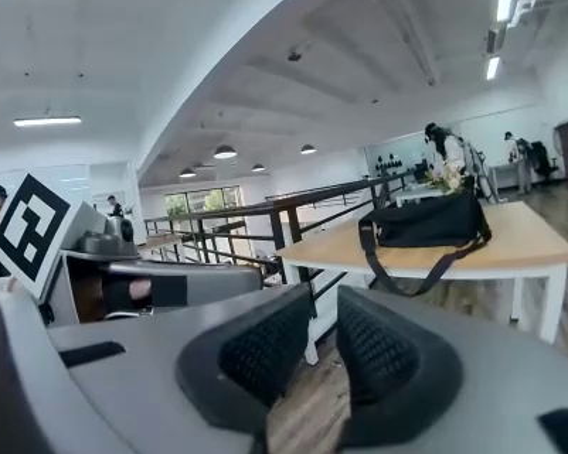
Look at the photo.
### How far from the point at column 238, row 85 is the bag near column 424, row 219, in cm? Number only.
480

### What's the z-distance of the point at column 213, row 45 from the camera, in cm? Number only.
135

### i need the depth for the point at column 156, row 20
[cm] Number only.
151

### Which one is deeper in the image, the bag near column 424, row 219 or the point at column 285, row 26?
point at column 285, row 26

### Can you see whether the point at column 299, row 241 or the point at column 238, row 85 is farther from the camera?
point at column 238, row 85

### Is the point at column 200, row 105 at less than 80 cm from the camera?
Nope.

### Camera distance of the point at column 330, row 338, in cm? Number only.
142

